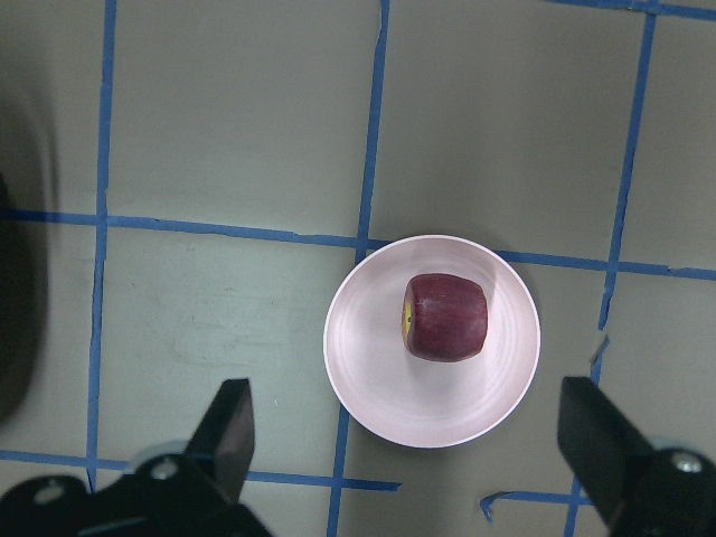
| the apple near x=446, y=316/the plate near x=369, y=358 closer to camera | apple |
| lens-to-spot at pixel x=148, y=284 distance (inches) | 19 |
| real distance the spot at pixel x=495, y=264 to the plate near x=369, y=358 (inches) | 6 |
